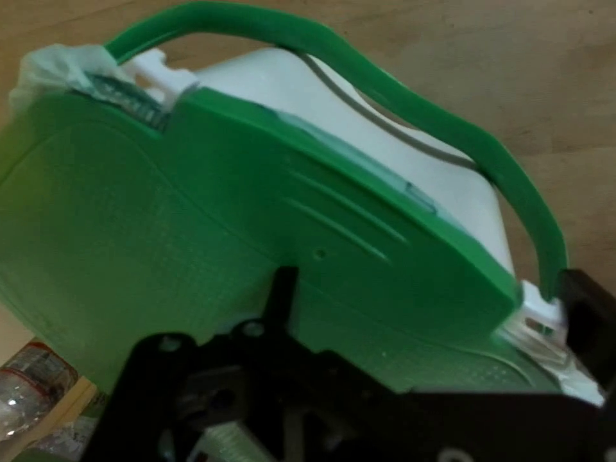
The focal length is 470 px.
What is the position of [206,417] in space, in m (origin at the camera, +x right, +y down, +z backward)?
(-0.024, 0.045, -0.116)

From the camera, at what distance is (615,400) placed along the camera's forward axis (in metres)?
0.081

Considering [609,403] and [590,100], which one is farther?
[590,100]

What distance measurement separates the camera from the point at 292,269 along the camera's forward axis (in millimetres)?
150

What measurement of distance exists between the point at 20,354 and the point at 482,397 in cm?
50.8

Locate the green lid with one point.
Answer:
[228, 237]

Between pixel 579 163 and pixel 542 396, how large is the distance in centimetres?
29.9

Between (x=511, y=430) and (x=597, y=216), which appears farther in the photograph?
(x=597, y=216)

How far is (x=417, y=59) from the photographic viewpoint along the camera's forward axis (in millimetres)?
331

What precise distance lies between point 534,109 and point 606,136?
0.054m

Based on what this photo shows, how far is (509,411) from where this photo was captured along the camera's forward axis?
0.288 ft

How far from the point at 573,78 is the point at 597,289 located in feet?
0.758

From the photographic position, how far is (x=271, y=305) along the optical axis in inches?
5.10

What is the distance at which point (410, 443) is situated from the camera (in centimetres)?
7.1

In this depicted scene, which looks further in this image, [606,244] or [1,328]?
[1,328]

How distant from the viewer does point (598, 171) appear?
13.13 inches

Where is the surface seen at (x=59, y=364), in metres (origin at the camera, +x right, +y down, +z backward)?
(-0.247, 0.133, -0.483)

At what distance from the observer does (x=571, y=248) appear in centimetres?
37.1
